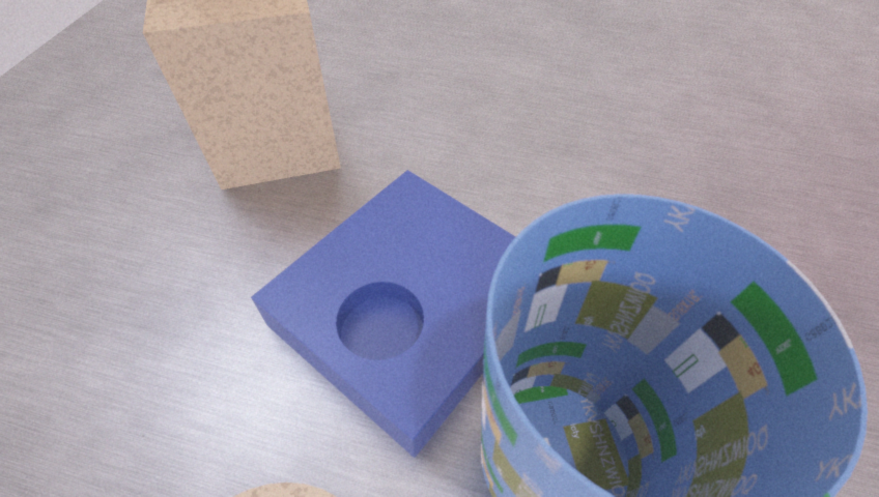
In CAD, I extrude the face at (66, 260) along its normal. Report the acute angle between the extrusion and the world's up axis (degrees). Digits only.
0
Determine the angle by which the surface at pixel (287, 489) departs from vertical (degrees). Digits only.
90
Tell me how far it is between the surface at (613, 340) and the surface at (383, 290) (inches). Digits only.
4.8
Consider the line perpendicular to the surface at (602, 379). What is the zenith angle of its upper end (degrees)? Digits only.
85
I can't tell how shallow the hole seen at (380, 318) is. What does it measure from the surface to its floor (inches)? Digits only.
0.6
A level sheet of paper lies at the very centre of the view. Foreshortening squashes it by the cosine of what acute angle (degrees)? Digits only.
36
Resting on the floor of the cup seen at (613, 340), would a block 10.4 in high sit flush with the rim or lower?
nope
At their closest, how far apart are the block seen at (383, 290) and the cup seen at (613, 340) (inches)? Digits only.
0.6
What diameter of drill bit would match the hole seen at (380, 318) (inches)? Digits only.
1.8
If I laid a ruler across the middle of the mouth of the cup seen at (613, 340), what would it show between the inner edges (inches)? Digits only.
3.6
